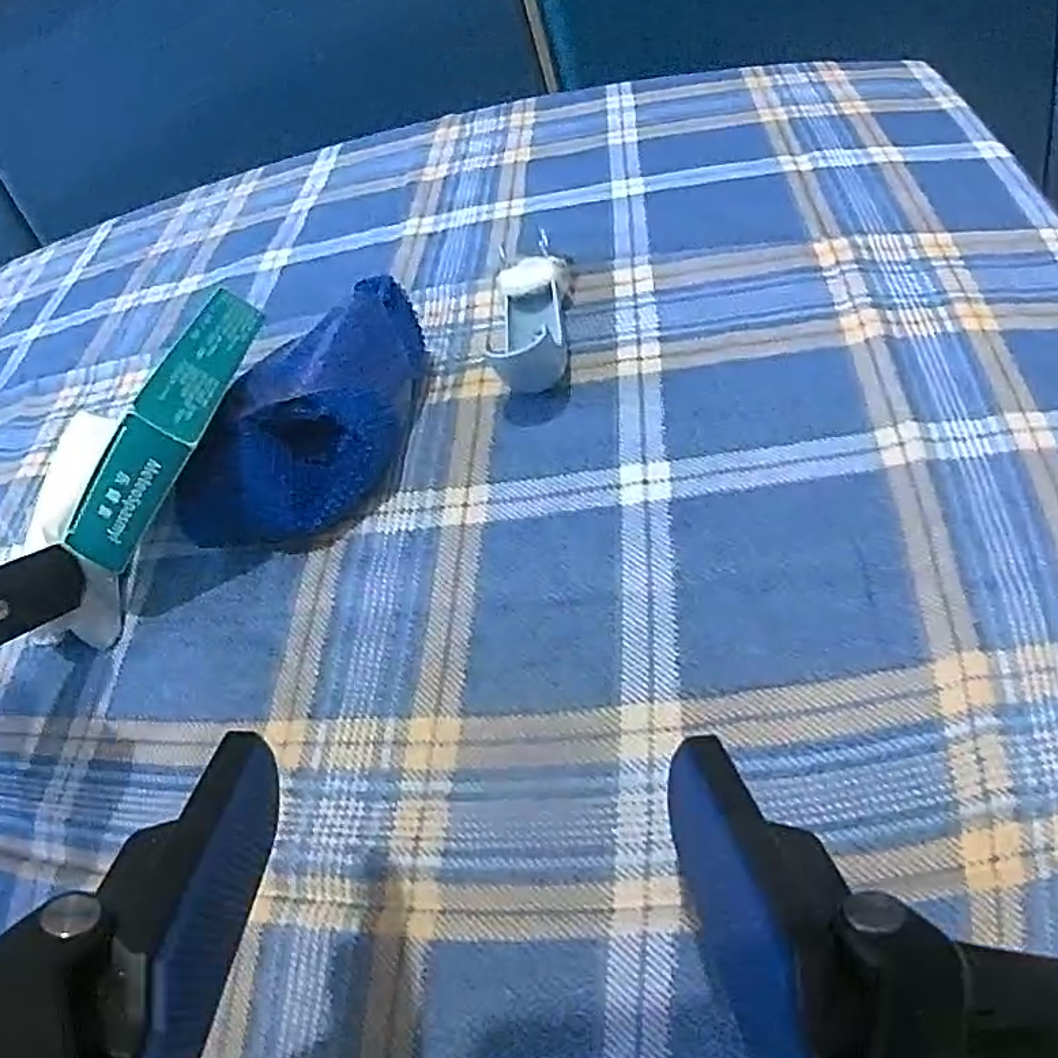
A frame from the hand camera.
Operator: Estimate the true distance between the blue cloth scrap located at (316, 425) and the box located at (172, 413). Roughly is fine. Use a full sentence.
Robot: The actual distance between the blue cloth scrap located at (316, 425) and the box located at (172, 413) is close to 39 mm.
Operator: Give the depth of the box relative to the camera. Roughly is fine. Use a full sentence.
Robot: By my estimate, the box is 211 mm from the camera.
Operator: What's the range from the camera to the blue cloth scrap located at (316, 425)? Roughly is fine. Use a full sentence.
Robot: Looking through the camera, the blue cloth scrap located at (316, 425) is about 220 mm away.
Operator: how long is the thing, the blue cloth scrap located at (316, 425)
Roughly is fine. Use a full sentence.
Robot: The longest measurement of the blue cloth scrap located at (316, 425) is around 89 mm.
